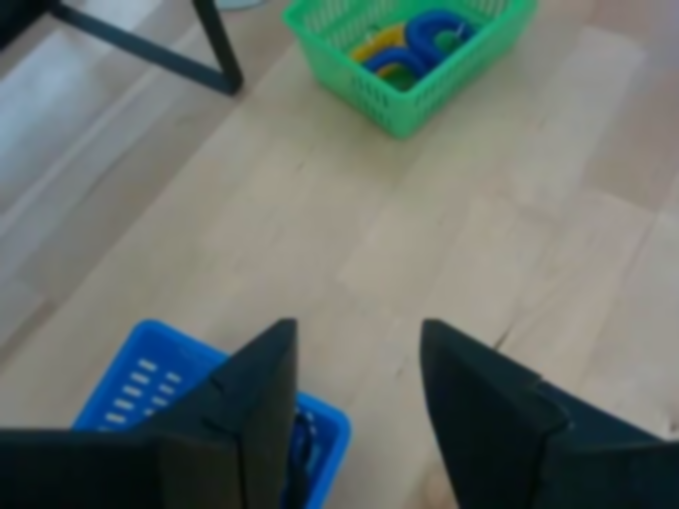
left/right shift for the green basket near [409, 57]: right 50 mm
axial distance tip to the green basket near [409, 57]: 227 mm
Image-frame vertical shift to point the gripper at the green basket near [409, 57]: up
